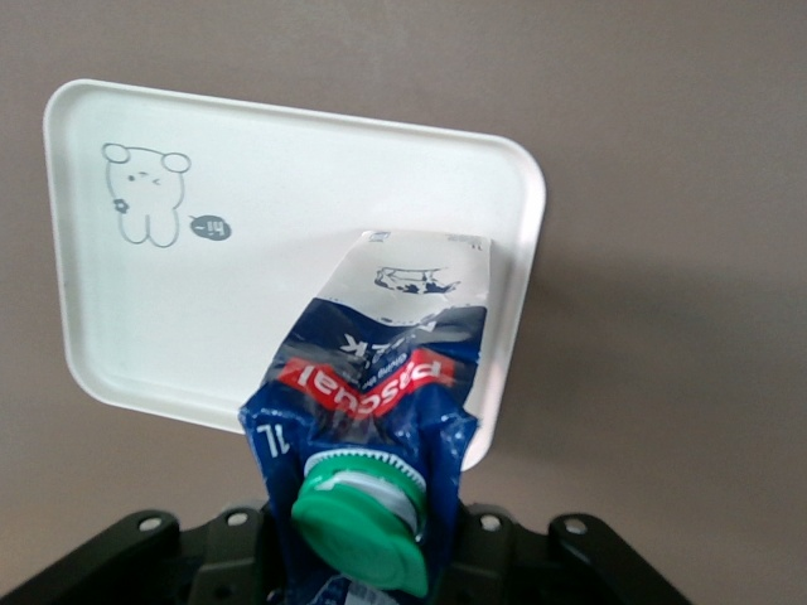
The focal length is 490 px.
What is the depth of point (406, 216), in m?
0.29
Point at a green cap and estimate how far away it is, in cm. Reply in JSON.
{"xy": [351, 497], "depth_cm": 10.0}
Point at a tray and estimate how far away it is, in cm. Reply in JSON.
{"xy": [208, 213], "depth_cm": 30.9}
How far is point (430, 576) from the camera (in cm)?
9.5
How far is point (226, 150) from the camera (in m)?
0.30
